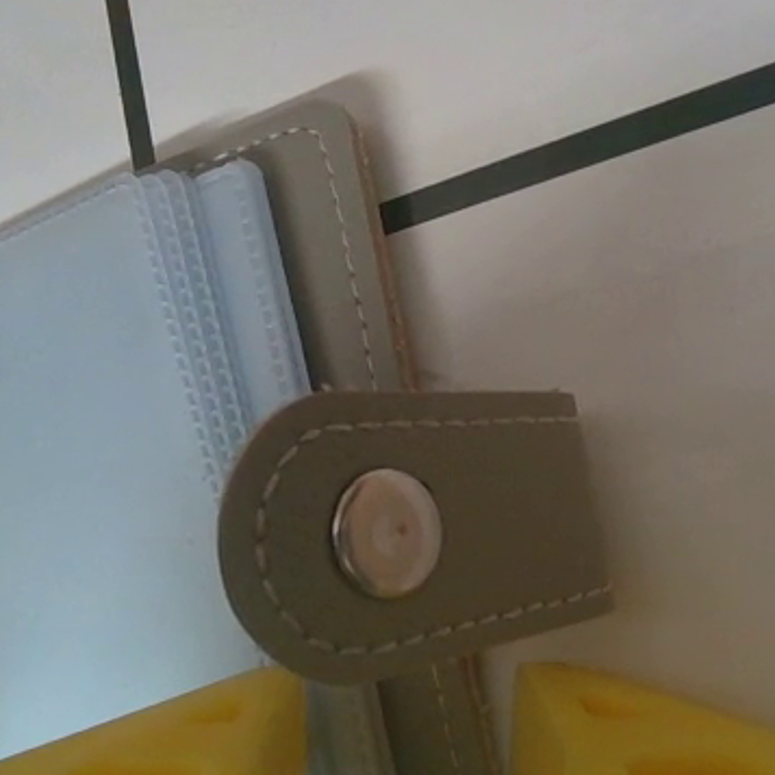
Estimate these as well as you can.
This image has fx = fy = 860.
Hey, is the snap strap within 2.2 centimetres of your fingertips right now? -> No.
